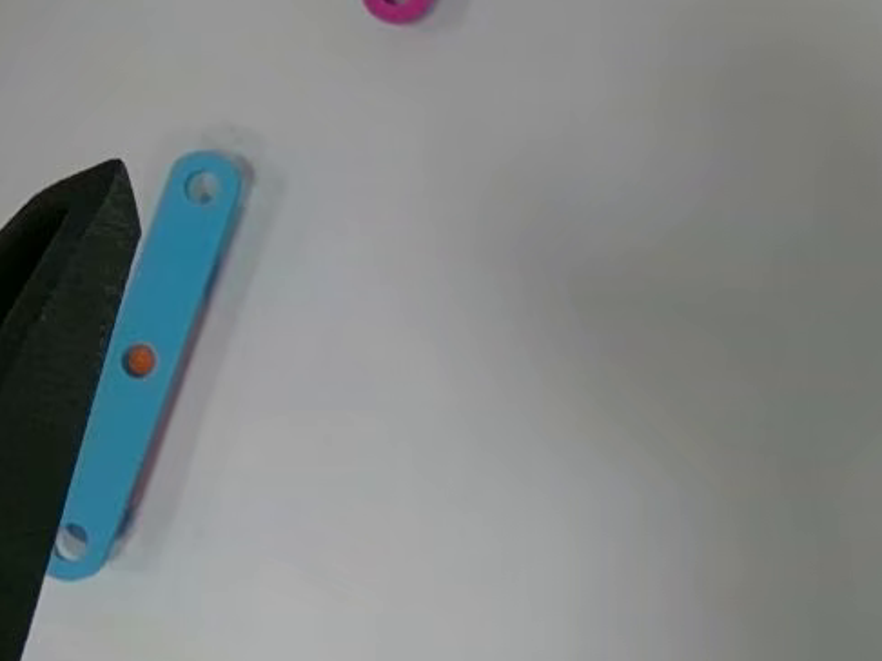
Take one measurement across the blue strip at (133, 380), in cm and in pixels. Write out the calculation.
Real size ≈ 11.9 cm
Opposite edges: (62, 579), (215, 155)
Size in the image = √((215 − 62)² + (579 − 155)²) = 451 px
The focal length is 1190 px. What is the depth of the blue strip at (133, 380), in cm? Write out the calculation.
Depth = focal length × real size / size in the image = 1190 × 11.9 / 451 = 31.4 cm
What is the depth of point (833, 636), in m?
0.310
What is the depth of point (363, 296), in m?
0.331
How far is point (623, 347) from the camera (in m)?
0.327
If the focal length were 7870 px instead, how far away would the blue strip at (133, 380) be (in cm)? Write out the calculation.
Depth = focal length × real size / size in the image = 7870 × 11.9 / 451 = 207.7 cm
